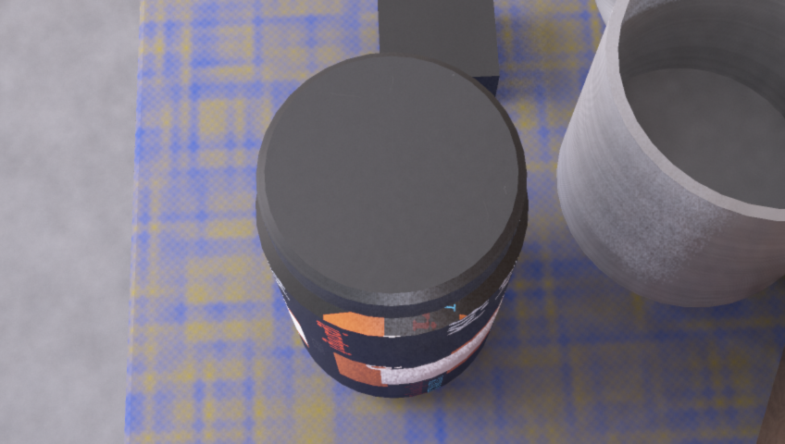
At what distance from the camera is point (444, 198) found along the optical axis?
0.698 ft

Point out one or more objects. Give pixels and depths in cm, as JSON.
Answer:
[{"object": "jar", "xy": [392, 218], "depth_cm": 21.2}]

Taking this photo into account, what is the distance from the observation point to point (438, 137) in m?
0.22

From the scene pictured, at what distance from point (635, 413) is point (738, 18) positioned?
12.0 cm

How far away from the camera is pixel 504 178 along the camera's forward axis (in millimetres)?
214

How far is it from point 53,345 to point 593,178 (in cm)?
101.6

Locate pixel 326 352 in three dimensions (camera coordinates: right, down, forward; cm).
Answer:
(-1.7, 3.3, 26.8)

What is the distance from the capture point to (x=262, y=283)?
322 millimetres

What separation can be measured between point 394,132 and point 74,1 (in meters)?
1.21

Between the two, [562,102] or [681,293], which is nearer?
[681,293]

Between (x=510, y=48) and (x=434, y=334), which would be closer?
(x=434, y=334)

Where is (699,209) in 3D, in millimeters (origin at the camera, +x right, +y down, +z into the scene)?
(72, -3, 248)

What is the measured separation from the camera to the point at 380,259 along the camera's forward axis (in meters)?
0.21

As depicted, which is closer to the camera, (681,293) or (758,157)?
(681,293)

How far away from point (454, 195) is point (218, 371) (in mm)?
130

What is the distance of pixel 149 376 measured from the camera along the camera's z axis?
31.4 cm

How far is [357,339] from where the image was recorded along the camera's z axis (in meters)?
0.23

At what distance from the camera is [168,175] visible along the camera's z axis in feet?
1.09
